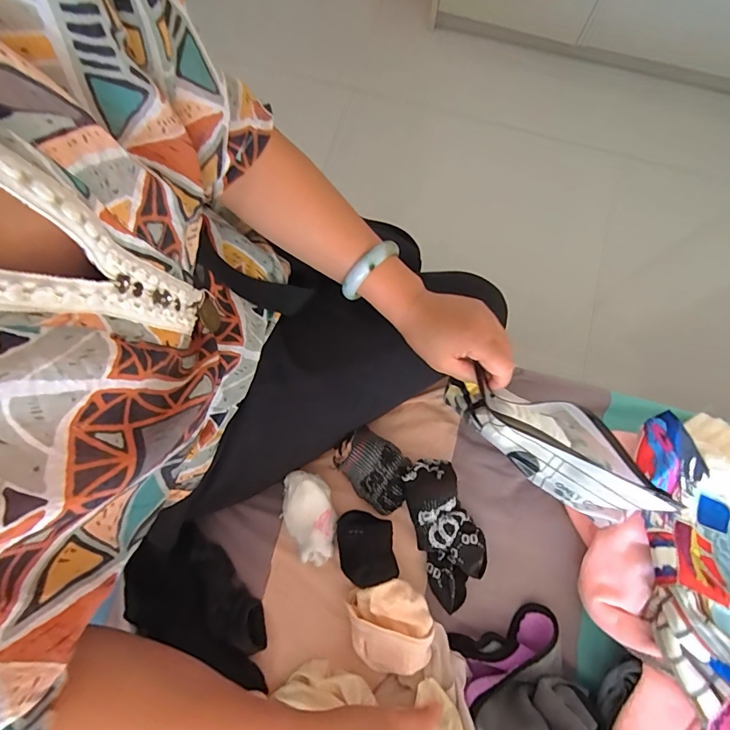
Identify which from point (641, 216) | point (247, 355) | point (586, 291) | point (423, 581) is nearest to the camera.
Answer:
point (247, 355)

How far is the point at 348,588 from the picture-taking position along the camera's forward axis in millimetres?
492

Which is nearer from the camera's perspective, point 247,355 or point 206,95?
point 206,95

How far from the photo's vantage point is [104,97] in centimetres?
23.9

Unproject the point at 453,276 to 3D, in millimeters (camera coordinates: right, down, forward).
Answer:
(111, -111, 550)

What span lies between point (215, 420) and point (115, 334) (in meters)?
0.145

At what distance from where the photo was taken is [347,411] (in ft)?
1.509

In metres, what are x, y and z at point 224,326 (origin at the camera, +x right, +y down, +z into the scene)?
(-0.127, -0.034, 0.396)

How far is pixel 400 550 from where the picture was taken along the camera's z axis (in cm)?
49.5

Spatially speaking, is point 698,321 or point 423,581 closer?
point 423,581

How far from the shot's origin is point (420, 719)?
376 mm

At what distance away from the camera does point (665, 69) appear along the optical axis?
1263mm

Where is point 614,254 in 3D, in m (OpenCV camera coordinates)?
(0.978, -0.432, 1.716)

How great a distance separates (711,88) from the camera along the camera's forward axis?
4.163ft

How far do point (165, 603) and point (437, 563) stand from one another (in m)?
0.287

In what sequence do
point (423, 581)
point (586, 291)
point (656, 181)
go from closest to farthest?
point (423, 581), point (656, 181), point (586, 291)

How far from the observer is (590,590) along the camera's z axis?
44.7 cm

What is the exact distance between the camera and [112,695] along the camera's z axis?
1.086 feet

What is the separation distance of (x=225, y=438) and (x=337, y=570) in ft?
0.680

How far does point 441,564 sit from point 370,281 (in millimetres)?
310

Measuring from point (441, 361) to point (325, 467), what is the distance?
19.9 centimetres

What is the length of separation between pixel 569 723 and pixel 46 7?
0.613 m

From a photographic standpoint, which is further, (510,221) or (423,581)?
(510,221)
